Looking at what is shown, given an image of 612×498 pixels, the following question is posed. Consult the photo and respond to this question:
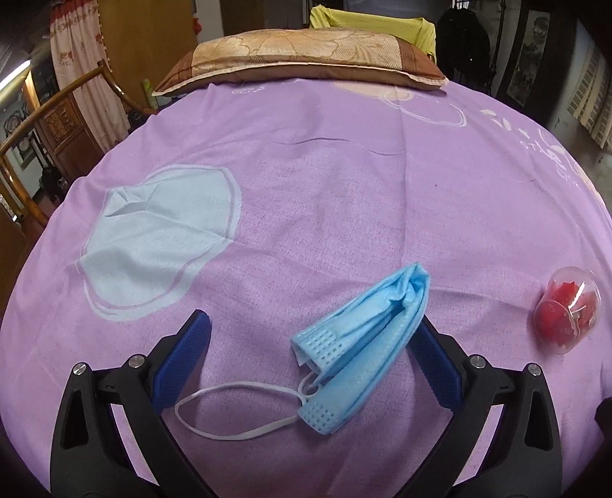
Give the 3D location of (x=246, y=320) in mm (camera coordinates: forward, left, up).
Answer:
(112, 30, -38)

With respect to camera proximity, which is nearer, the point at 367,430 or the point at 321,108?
the point at 367,430

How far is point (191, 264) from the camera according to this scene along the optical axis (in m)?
0.131

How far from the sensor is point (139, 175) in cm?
18.9

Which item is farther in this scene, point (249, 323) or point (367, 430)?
point (249, 323)

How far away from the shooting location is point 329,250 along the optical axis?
136 mm

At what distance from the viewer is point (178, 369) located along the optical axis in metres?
0.072

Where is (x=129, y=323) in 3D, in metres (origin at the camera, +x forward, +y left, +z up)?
(0.107, 0.108, -0.047)

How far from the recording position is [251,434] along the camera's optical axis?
0.078m

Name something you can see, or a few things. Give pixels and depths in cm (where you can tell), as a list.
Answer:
- brown-gold pillow (302,58): 32.1 cm
- purple sheet (306,184): 17.0 cm
- wooden chair (50,126)
- crumpled blue face mask (363,337): 7.8 cm

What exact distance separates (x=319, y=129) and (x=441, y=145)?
137 millimetres

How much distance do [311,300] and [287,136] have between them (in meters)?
0.165

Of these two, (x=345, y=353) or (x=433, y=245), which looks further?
(x=433, y=245)

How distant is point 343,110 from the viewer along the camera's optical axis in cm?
25.3

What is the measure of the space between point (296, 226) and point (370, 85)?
35.1 cm

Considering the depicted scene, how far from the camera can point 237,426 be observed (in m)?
0.081

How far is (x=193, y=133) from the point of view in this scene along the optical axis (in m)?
0.233

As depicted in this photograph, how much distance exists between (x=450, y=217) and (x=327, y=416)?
0.153 metres
